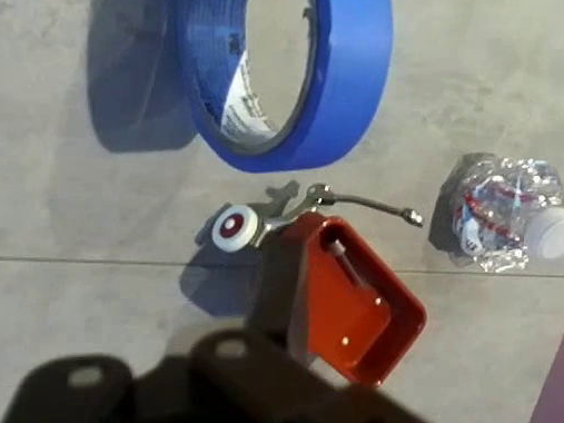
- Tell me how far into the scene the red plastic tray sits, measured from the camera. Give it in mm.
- 396 millimeters.
